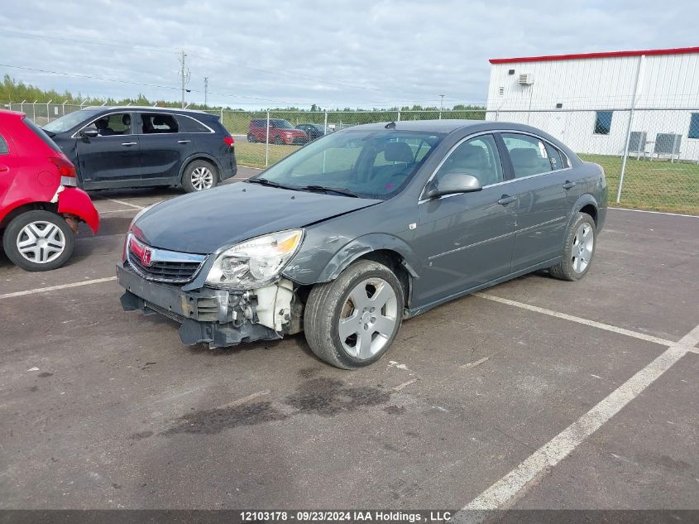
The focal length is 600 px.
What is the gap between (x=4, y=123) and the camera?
598 centimetres

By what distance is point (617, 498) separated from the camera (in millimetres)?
2688

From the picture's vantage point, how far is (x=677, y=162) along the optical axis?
24.8m

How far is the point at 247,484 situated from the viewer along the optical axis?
8.96ft

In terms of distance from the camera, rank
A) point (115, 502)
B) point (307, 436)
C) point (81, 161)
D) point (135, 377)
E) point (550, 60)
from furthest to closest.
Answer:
point (550, 60)
point (81, 161)
point (135, 377)
point (307, 436)
point (115, 502)

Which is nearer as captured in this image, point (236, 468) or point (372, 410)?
point (236, 468)

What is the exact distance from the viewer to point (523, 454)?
3025 mm

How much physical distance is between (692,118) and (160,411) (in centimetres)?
2771

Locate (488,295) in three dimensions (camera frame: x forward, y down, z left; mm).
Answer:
(5785, 321, -1349)

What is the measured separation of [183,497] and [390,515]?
3.01 feet

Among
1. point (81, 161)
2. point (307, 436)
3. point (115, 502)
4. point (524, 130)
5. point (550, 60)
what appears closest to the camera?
point (115, 502)

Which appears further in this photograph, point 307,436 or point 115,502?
point 307,436

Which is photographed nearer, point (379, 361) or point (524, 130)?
point (379, 361)

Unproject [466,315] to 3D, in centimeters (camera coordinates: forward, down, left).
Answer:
(514, 46, -101)

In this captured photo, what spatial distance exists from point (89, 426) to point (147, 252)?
1220 mm

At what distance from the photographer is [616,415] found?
346 cm

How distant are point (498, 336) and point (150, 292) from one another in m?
2.62

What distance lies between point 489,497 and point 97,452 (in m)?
1.91

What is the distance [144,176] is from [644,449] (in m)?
9.78

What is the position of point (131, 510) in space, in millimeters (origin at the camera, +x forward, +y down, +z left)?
(2545, 1060, 933)

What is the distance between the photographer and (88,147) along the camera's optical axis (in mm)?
10188

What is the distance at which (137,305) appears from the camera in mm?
4203

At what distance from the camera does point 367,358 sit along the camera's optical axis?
4027 millimetres
